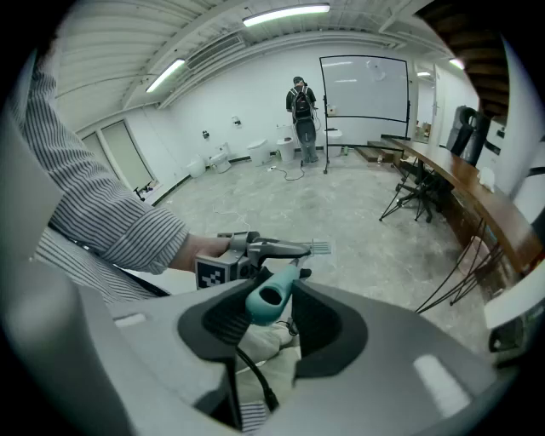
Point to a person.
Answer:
(301, 106)

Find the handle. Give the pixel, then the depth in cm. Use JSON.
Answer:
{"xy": [271, 296], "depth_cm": 9.4}

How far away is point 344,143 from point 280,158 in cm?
166.2

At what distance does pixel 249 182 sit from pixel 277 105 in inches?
84.97

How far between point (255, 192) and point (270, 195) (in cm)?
31.5

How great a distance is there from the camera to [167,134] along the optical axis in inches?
116.28

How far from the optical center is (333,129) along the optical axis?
243.4 centimetres

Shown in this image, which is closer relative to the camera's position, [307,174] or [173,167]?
[307,174]

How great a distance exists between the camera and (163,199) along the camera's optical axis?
3.013 m

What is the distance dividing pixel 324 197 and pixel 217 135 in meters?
3.561

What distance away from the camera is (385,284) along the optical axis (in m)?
0.646

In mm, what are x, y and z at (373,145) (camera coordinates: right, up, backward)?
(2248, 1604, -2242)

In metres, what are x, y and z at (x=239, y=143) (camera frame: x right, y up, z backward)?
(-0.950, 2.058, -3.284)

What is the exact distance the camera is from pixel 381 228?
0.974 meters

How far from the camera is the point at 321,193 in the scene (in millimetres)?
1556

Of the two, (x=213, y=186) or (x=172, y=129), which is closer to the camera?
(x=213, y=186)

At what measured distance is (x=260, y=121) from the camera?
9.324 feet

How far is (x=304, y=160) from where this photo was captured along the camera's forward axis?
248.8 centimetres
